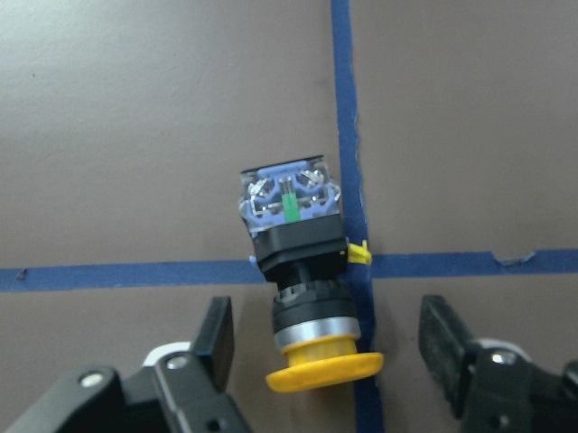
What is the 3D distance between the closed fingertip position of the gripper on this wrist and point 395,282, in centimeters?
3.1

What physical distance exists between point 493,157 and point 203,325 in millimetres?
140

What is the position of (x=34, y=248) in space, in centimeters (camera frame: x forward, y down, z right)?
(17.9, 1.4, -11.1)

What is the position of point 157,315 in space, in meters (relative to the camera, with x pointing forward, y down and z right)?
(0.166, 0.040, -0.055)

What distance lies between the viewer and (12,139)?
0.200 m

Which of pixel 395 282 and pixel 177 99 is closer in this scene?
pixel 395 282

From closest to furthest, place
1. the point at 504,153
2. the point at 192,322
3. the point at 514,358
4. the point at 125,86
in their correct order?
the point at 514,358
the point at 192,322
the point at 504,153
the point at 125,86

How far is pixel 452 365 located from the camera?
0.369ft

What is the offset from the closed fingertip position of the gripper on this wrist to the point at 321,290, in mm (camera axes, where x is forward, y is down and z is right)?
(-20, -14, -3)

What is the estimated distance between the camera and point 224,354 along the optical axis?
11.4cm

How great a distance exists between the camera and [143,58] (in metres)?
0.214

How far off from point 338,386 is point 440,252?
0.217ft

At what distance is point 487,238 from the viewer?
6.75 inches

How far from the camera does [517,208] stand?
0.176 metres

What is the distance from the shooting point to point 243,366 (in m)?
0.158

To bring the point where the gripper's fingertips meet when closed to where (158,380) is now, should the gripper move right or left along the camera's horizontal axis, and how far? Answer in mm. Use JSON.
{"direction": "left", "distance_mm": 45}

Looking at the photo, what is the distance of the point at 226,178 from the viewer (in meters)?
0.187

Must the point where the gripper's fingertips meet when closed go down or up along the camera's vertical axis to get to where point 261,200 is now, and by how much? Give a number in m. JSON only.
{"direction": "up", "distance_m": 0.044}

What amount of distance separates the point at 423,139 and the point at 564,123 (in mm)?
64

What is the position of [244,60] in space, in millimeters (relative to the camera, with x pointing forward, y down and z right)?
(210, -77, -26)

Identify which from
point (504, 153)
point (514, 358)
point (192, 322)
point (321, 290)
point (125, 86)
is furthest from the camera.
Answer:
point (125, 86)

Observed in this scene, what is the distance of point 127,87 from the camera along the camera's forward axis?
0.681 feet

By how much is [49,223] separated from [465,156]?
0.184 m

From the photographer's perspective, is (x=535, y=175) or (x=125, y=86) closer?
(x=535, y=175)

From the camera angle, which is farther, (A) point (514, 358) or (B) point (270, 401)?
(B) point (270, 401)

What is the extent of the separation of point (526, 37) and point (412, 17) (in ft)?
0.187

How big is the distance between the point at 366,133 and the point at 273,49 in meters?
0.067
